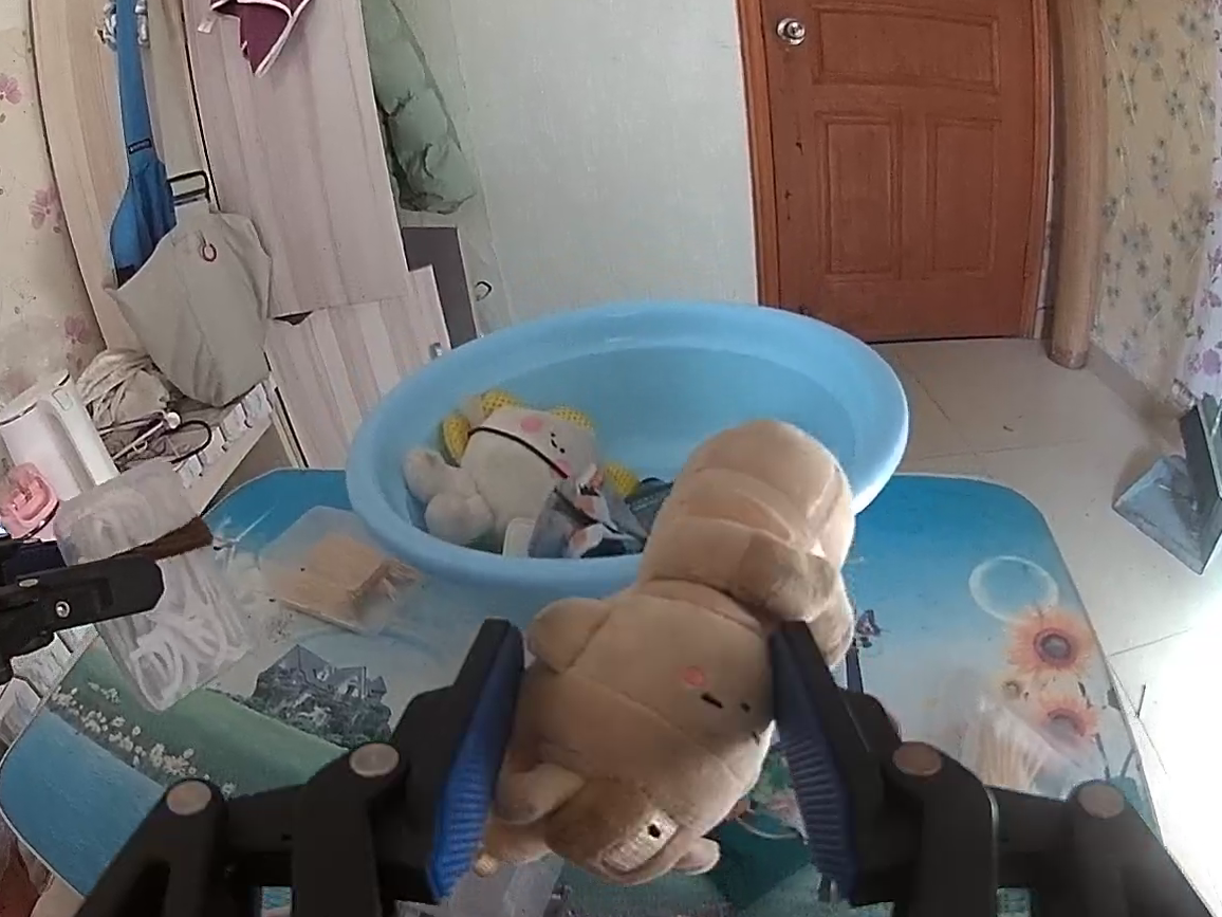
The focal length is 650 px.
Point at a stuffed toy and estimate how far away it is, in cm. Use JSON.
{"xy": [639, 741], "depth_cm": 9.8}
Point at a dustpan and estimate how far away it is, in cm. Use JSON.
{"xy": [1184, 502], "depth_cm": 99.3}
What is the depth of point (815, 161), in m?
1.480
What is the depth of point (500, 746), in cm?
9.7
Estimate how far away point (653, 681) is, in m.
0.102
